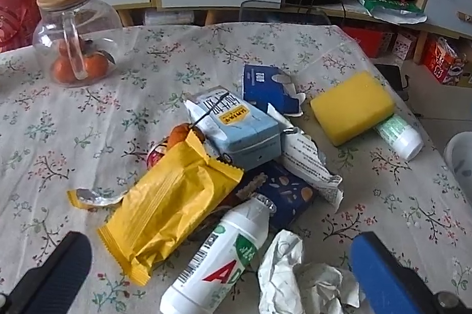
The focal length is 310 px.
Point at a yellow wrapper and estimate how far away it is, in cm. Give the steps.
Position in the image: (171, 204)
Endpoints: (138, 181), (192, 231)
Size in the image = sqrt((192 - 138)^2 + (231 - 181)^2) = 74 px
True size: about 5.6 cm
Distance from the camera = focal length * true size / size in the image = 310 * 5.6 / 74 = 23.5 cm
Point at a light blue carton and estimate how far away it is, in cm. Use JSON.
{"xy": [239, 129], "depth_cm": 26.6}
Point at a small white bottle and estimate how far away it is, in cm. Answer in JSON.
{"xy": [401, 134], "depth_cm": 31.4}
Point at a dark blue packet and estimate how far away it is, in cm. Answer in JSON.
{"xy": [284, 197], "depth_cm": 26.6}
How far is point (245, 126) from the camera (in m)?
0.27
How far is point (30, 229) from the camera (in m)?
0.25
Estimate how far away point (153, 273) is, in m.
0.24
